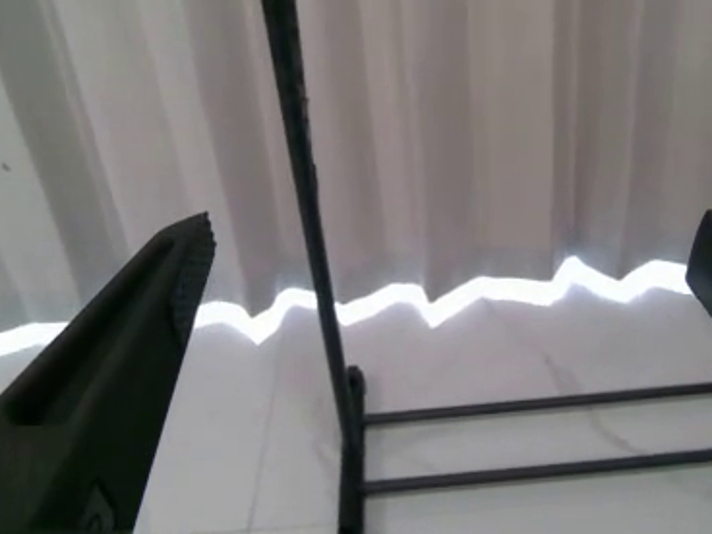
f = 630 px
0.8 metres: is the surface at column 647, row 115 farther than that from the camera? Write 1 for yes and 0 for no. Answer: 1
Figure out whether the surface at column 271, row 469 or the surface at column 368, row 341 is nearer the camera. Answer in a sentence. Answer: The surface at column 271, row 469 is nearer.
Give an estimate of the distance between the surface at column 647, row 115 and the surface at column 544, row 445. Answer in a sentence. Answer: I get 0.69 metres.
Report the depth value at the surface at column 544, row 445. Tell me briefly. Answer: Estimated at 1.00 metres.
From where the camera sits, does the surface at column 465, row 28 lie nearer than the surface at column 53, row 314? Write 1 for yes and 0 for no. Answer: 1
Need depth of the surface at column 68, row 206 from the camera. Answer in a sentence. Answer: The depth is 1.32 metres.
